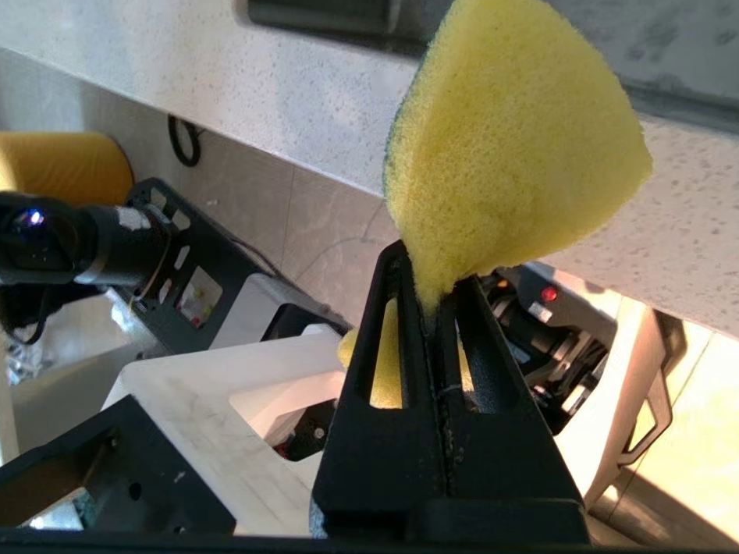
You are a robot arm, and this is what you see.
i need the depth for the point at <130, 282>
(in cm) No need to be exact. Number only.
58
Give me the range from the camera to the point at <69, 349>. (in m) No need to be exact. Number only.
3.01
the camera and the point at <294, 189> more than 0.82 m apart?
Yes
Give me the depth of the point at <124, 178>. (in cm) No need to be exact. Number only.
221
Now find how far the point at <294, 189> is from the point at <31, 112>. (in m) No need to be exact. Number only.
1.99
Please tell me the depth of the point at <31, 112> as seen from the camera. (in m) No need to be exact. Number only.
2.72
